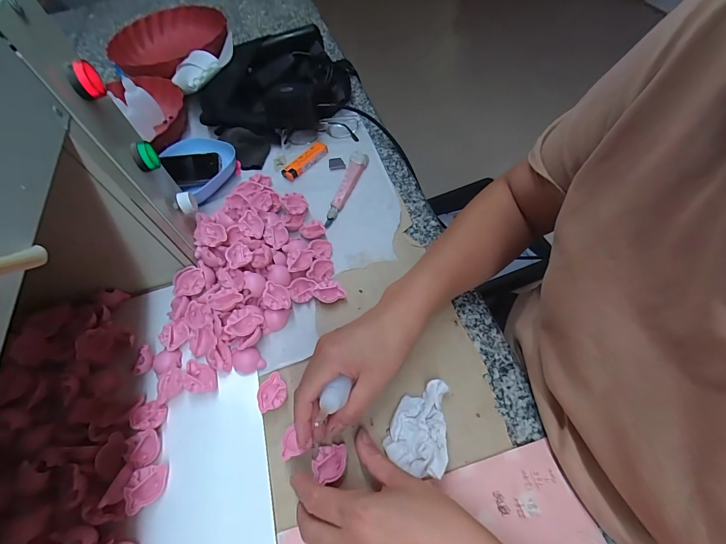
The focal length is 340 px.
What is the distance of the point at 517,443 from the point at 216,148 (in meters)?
0.566

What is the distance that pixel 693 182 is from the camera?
190 mm

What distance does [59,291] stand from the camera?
372mm

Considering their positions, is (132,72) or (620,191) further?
(132,72)

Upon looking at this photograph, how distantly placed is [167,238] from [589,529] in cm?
46.5

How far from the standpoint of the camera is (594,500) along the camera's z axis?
0.875ft

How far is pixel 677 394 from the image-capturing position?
7.85 inches

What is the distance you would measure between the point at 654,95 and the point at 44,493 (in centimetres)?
53.5

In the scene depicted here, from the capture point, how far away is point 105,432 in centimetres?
31.4

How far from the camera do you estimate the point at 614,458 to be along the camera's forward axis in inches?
9.24

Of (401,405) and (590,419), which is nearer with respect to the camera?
(590,419)

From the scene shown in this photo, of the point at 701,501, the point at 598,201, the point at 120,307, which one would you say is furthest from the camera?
the point at 120,307

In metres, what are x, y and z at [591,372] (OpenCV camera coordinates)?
(0.165, 0.073, 0.249)

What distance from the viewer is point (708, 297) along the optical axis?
180mm

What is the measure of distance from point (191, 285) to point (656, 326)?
416 mm

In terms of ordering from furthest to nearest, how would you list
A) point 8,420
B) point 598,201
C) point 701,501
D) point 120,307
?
point 120,307 → point 8,420 → point 598,201 → point 701,501

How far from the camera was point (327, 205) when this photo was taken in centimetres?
48.2

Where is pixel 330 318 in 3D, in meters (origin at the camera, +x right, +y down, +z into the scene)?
(-0.037, 0.054, 0.394)

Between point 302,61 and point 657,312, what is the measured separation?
0.623 metres

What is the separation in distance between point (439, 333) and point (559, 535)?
187 millimetres

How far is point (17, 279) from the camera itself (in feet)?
0.561

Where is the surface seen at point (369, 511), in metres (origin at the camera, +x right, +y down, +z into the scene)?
(0.005, 0.160, 0.229)

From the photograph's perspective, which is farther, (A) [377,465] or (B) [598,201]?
(A) [377,465]
